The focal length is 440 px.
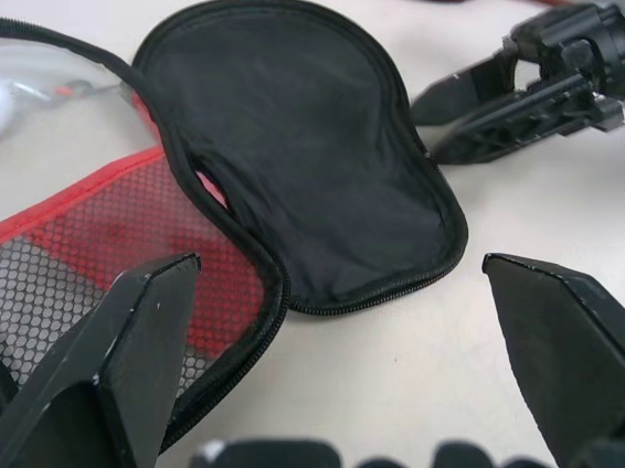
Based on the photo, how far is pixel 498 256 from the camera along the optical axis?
101 millimetres

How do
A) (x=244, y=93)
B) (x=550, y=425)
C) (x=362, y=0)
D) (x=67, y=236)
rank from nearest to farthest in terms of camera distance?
(x=550, y=425)
(x=67, y=236)
(x=244, y=93)
(x=362, y=0)

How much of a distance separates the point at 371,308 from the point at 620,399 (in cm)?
15.4

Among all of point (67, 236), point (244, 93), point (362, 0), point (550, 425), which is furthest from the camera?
point (362, 0)

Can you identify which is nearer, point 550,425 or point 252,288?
point 550,425

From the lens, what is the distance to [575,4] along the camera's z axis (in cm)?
20.3

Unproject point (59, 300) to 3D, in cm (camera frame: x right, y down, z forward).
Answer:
(-10.3, 2.7, 17.5)

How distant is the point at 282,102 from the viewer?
0.28 meters

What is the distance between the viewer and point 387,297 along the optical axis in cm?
21.4

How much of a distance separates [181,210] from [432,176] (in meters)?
0.14

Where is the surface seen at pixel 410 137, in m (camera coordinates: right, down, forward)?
(0.059, -0.058, 0.261)

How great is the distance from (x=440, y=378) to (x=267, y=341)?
81 mm

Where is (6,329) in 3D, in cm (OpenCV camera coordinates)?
(-11.8, 3.7, 16.6)

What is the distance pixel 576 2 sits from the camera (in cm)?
20.5

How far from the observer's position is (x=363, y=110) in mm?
276

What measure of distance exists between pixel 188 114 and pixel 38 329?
0.15 metres

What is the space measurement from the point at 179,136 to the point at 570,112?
196mm

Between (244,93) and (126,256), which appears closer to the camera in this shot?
(126,256)

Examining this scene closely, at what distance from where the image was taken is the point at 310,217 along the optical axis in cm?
23.1

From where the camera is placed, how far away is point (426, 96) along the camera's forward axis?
0.27 metres

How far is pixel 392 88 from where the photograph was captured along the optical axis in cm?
28.5

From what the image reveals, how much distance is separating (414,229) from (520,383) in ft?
0.49
